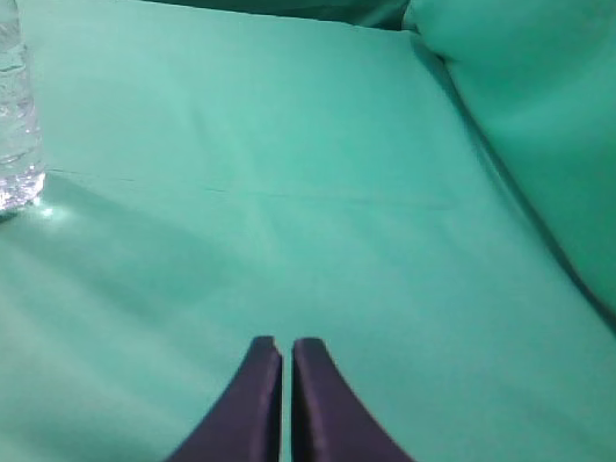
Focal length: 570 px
Prompt: What distance is the point at 248,417 from the camera at in cm?
Response: 8.5

Prompt: Could you estimate how far the point at 456,128 is from the camera in cm?
Response: 47.4

Prompt: i need the depth for the point at 107,71
[cm]
Response: 48.9

Prompt: How far is the point at 107,71 located from the point at 389,310 in cm?
Response: 33.6

Prompt: What depth would a depth sensor at the camera report for the point at 167,210 in cm?
Response: 35.7

Prompt: which of the point at 389,310 and the point at 408,421 does the camera see from farther away
Response: point at 389,310

